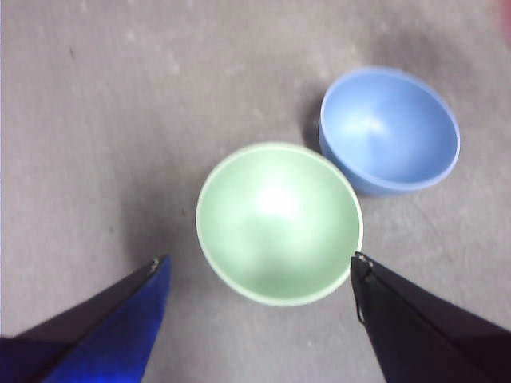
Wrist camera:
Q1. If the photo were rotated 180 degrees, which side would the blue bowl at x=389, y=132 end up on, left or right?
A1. left

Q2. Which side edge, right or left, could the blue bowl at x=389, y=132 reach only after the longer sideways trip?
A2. left

